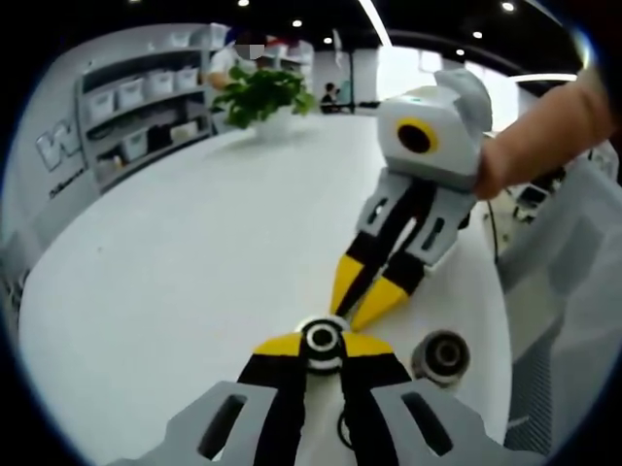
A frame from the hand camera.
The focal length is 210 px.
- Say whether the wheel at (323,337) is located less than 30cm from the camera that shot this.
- Yes
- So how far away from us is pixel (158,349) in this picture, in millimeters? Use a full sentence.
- Pixel (158,349) has a depth from the camera of 120mm.
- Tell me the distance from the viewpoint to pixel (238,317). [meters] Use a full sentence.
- Along the camera's viewing axis, pixel (238,317) is 0.153m out.
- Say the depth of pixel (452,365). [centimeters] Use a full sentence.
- Looking through the camera, pixel (452,365) is about 9.3cm away.
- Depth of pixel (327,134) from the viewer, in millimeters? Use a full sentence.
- Pixel (327,134) appears at a camera distance of 705mm.
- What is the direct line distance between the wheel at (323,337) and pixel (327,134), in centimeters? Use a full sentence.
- The straight-line distance between the wheel at (323,337) and pixel (327,134) is 73.7cm.
